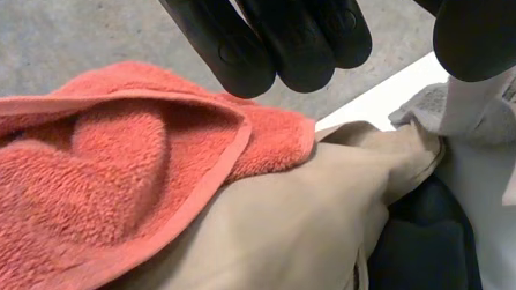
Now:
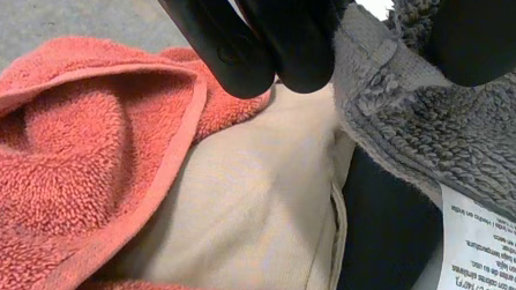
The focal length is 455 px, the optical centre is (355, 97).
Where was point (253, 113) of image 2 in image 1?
[291, 166]
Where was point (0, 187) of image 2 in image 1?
[33, 182]
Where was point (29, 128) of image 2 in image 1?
[76, 136]
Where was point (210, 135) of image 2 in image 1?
[244, 178]
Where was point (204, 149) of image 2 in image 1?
[235, 191]
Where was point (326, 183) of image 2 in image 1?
[353, 249]
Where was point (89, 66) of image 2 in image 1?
[146, 88]
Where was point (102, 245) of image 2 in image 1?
[111, 262]
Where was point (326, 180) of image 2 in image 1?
[353, 246]
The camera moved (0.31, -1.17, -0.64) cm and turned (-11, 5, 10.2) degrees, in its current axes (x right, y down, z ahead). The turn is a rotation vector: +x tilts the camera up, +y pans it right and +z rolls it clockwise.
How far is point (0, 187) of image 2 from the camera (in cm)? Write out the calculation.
Same point in image 1: (33, 182)
Lens distortion: small
With the camera's turn undone = (33, 182) rotated by (11, -5, -10.2) degrees = (-6, 158)
Shift in y = 158 - 187 = -29 px
Pixels from centre = 158 - 97 = 61 px
Depth = (focal length * move down - pixels from centre * move ahead) / shift = (455 * (-1.17) - 61 * (-0.64)) / (-29) = (-532.35 - (-39.04)) / (-29) = -493.31 / (-29) = 17.0 cm
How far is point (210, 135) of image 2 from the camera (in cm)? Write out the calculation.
Same point in image 1: (244, 178)
Lens distortion: small
With the camera's turn undone = (244, 178) rotated by (11, -5, -10.2) degrees = (212, 113)
Shift in y = 113 - 135 = -22 px
Pixels from centre = 113 - 97 = 16 px
Depth = (focal length * move down - pixels from centre * move ahead) / shift = (455 * (-1.17) - 16 * (-0.64)) / (-22) = (-532.35 - (-10.24)) / (-22) = -522.11 / (-22) = 23.7 cm
